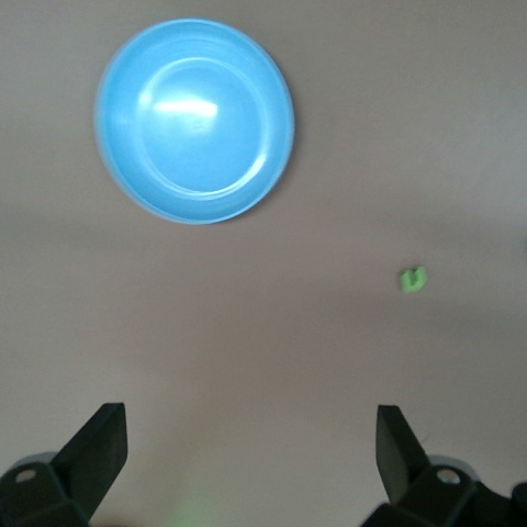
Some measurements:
Distance from the fingertips to the blue plate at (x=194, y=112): 368 mm.
From the current fingertip position, the green p-like letter at (x=412, y=279) is reached by moving 165 mm to the right, 21 mm up and 330 mm forward.
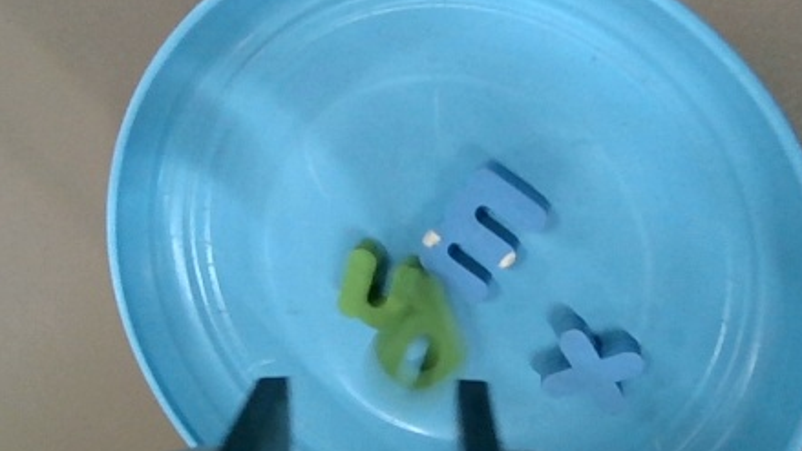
Distance from the fingertips to the blue cross-shaped letter at (x=596, y=371): 73 mm.
From the current fingertip position, the blue plate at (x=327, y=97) is reached by moving 14 mm to the left, 81 mm up and 44 mm forward.
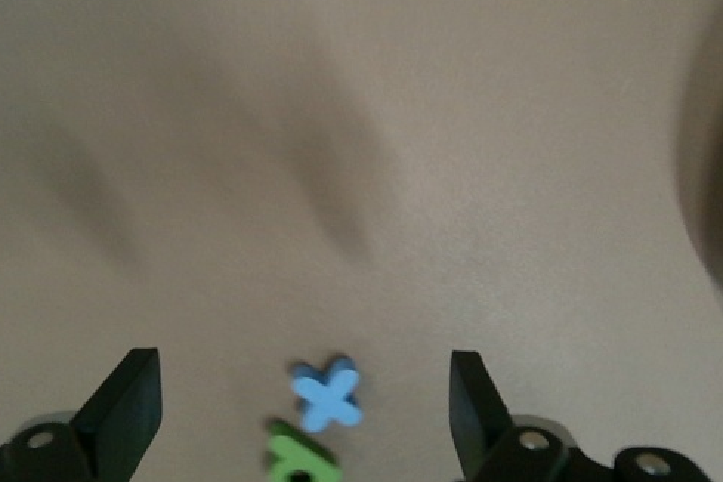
Distance from the fingertips to the blue cross-shaped letter at (x=327, y=396): 53 mm.
From the current fingertip position, the green p-like letter at (x=303, y=470) is reached by moving 4 mm to the left, 61 mm down and 56 mm forward.
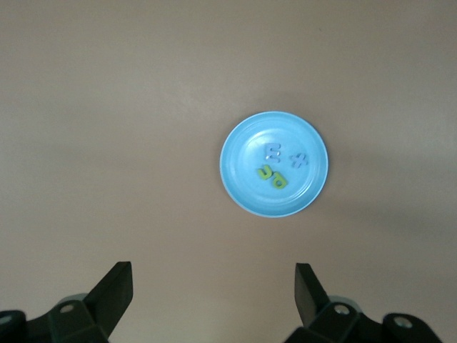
Distance from the fingertips to the blue plate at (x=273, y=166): 391 mm.
